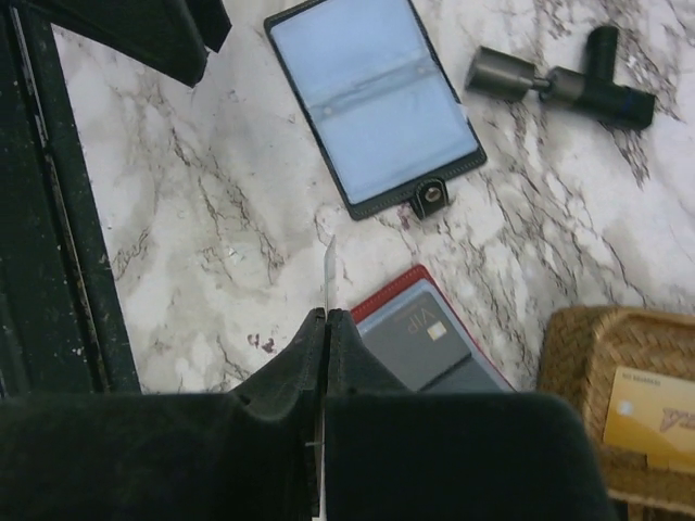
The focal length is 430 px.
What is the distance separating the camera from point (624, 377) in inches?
11.33

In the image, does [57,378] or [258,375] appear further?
[57,378]

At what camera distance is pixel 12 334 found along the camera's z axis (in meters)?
0.293

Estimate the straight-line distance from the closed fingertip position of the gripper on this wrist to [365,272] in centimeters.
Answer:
14.8

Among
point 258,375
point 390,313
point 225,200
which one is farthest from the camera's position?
point 225,200

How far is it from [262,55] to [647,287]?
1.046 feet

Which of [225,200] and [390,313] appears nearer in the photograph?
[390,313]

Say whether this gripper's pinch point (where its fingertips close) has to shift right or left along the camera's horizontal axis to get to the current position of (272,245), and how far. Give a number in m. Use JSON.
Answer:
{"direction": "left", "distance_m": 0.049}

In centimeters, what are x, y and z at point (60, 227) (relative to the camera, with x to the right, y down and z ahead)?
(-20.9, -2.6, 30.2)

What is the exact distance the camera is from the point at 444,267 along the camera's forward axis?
29.6 cm

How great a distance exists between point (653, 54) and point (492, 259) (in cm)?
19.1

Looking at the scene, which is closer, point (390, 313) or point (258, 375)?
point (258, 375)

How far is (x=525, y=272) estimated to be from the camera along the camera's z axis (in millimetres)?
296

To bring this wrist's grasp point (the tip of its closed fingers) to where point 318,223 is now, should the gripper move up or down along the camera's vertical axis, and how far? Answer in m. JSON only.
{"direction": "up", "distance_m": 0.048}

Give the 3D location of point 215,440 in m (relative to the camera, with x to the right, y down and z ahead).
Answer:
(-0.011, 0.015, 0.035)

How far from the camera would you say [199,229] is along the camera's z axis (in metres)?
0.297

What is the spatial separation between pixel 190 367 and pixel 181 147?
0.155 meters

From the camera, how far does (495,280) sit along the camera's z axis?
0.295m

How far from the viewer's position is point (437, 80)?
29.3 centimetres

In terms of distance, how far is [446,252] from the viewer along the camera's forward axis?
29.6cm

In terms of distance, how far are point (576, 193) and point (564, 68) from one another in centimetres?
8.4

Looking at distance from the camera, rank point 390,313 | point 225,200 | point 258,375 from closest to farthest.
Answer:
1. point 258,375
2. point 390,313
3. point 225,200

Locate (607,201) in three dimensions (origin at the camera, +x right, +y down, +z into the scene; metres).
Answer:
(0.182, -0.044, 0.299)

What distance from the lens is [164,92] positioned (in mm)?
303

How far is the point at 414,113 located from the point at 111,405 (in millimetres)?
290

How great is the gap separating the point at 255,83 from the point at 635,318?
0.287 m

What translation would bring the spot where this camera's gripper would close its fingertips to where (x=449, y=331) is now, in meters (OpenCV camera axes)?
(0.070, 0.025, 0.132)
